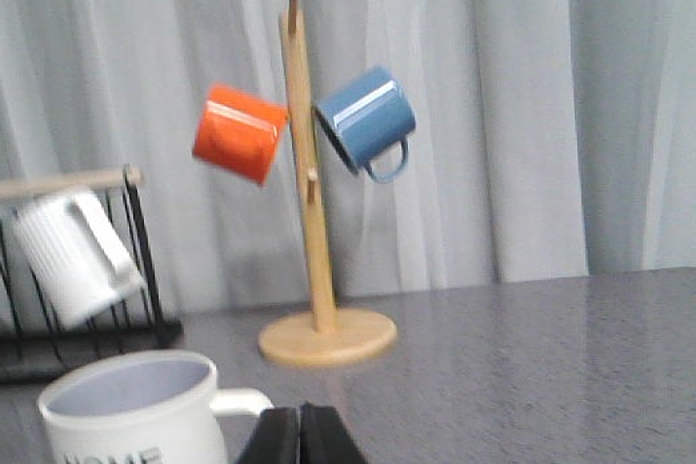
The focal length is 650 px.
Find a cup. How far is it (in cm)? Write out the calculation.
Position in the image: (370, 118)
Edge pixels: (338, 151), (410, 106)
Size in the image = √((410 - 338)² + (151 - 106)²) = 85 px
Actual size ≈ 7.2 cm
Depth = focal length × actual size / size in the image = 650 × 7.2 / 85 = 55.1 cm
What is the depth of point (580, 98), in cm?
69.3
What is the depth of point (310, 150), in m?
0.580
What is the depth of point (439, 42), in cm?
70.2
